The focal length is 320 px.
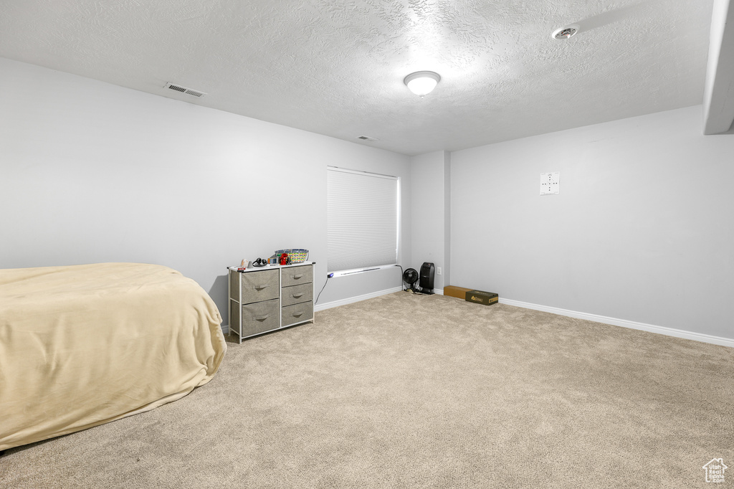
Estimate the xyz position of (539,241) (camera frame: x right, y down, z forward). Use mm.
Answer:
(2380, -45, 4457)

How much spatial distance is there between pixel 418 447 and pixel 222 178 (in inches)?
125

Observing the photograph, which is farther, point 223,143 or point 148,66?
point 223,143

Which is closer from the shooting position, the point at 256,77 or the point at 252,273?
the point at 256,77

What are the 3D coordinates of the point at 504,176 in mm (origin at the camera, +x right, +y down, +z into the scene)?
(2033, -998, 4758)

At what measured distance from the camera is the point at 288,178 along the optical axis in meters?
4.12

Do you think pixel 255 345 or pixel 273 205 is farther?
pixel 273 205

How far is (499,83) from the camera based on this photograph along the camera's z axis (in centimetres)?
280

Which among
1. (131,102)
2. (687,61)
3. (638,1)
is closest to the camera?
(638,1)

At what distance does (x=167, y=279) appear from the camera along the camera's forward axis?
7.58 ft

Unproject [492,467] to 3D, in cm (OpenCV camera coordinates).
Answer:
(61, 109, 157)

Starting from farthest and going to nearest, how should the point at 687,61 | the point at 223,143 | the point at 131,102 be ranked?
the point at 223,143
the point at 131,102
the point at 687,61

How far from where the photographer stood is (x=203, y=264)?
343 cm

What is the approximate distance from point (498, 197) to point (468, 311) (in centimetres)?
178

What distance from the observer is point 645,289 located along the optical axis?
3.66m

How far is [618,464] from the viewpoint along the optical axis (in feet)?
5.22

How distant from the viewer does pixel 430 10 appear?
6.08 feet

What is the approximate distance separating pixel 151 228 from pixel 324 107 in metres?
2.09

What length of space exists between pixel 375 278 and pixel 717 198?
13.4 ft

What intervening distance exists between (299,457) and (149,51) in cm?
284

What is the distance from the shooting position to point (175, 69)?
2.56m

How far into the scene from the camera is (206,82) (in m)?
2.81

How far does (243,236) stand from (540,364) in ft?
10.7
